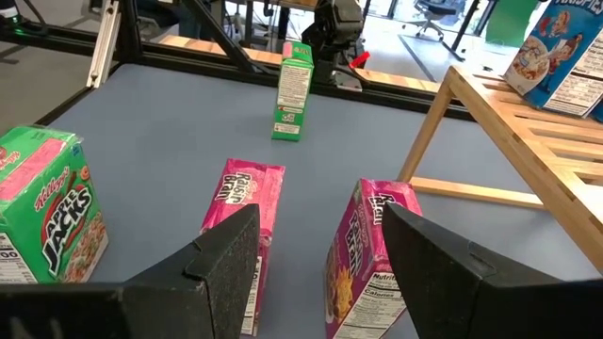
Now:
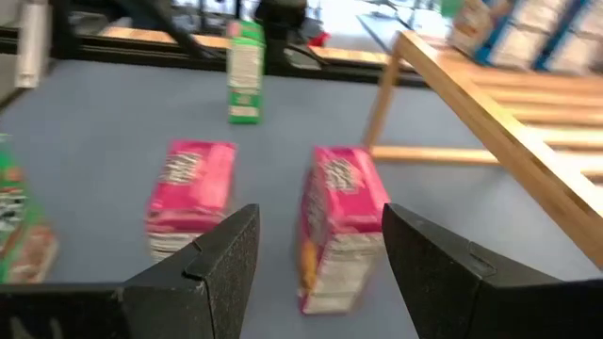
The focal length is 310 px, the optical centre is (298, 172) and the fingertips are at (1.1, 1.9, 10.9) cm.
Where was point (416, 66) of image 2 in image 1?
[469, 105]
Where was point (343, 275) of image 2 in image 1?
[378, 310]
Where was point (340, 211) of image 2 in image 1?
[382, 246]
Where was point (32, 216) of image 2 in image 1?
[92, 212]
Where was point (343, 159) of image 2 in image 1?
[388, 194]
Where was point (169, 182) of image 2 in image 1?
[223, 200]
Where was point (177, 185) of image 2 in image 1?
[230, 205]
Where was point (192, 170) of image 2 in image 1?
[246, 191]
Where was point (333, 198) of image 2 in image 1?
[376, 232]
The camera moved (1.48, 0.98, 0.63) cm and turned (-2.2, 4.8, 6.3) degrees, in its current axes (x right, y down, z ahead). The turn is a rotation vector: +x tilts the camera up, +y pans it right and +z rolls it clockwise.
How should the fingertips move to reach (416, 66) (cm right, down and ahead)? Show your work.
Same point in image 1: (469, 105)
Lens distortion: small
Corrected for the turn = (469, 105) rotated by (2.2, -4.8, -6.3) degrees = (429, 79)
Disparity in x = 429 - 416 = 13 px
Pixels from centre = 429 - 298 = 131 px
Depth = (focal length * move right - pixels from centre * move ahead) / disparity = (310 * 1.48 - 131 * 0.63) / 13 = (458.8 - 82.53) / 13 = 376.27 / 13 = 28.9 cm
Right of the camera ~ 11.2 cm
Down from the camera ~ -10.0 cm
Offset = (right, down, depth) - fingertips = (11.2, -10.0, 28.9) - (1.1, 1.9, 10.9) = (10.1, -11.9, 18.0) cm
Would closing now pinch that exact spot? no
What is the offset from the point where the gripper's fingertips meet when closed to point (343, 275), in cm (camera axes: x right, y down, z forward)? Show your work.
Same point in image 1: (378, 310)
Lens distortion: small
Corrected for the turn = (378, 310) rotated by (2.2, -4.8, -6.3) degrees = (363, 286)
Disparity in x = 363 - 343 = 20 px
Pixels from centre = 363 - 298 = 65 px
Depth = (focal length * move right - pixels from centre * move ahead) / disparity = (310 * 1.48 - 65 * 0.63) / 20 = (458.8 - 40.95) / 20 = 417.85 / 20 = 20.9 cm
Right of the camera = (x - centre x) * depth / focal length = (343 - 298) * 20.9 / 310 = 3.0 cm
Down from the camera = (y - centre y) * depth / focal length = (275 - 172) * 20.9 / 310 = 6.9 cm
Offset = (right, down, depth) - fingertips = (3.0, 6.9, 20.9) - (1.1, 1.9, 10.9) = (1.9, 5.0, 10.0) cm
Would closing now pinch that exact spot? no
